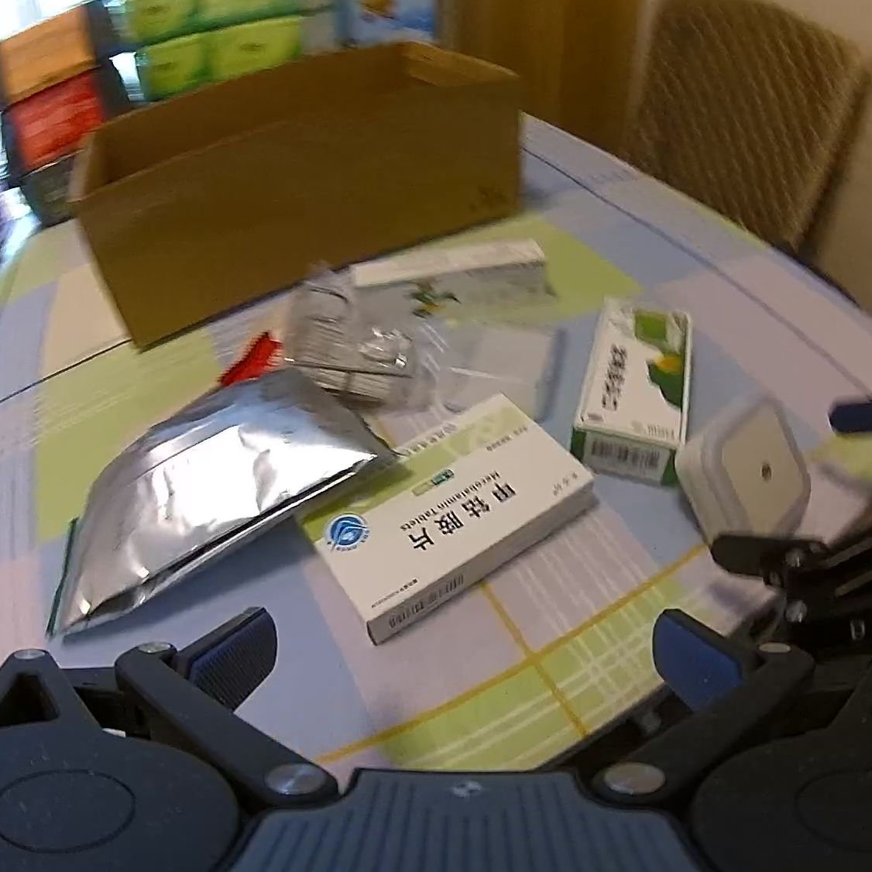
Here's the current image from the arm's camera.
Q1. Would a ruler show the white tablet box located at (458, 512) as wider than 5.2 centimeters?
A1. yes

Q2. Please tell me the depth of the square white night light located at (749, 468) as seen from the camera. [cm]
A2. 23.5

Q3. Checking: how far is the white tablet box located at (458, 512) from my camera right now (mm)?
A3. 248

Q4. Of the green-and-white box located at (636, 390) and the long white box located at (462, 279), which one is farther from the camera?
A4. long white box

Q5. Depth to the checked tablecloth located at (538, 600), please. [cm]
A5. 24.8

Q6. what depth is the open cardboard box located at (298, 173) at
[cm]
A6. 34.0

